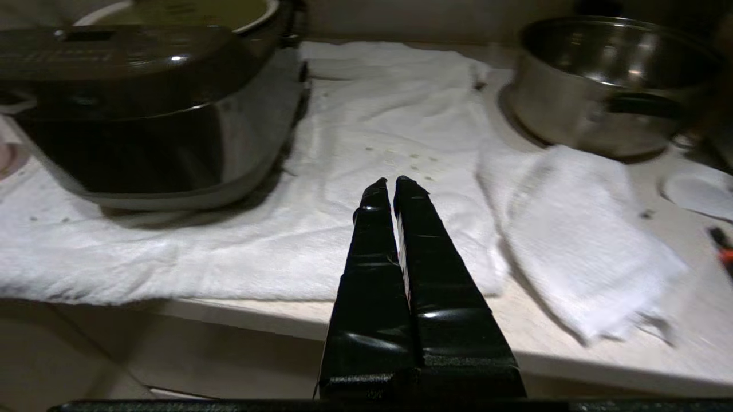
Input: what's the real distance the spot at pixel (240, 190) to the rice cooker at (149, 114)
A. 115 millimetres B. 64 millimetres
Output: A. 115 millimetres
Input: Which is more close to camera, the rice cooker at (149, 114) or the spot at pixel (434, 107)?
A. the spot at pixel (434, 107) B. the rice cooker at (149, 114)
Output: B. the rice cooker at (149, 114)
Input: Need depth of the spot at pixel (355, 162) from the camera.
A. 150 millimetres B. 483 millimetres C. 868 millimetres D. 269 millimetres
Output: B. 483 millimetres
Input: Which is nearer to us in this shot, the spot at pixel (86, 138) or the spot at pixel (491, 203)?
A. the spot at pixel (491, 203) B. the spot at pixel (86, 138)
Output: B. the spot at pixel (86, 138)
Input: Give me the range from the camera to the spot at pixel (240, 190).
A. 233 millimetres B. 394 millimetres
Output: B. 394 millimetres
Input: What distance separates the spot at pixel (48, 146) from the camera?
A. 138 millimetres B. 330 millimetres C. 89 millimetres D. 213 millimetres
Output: B. 330 millimetres
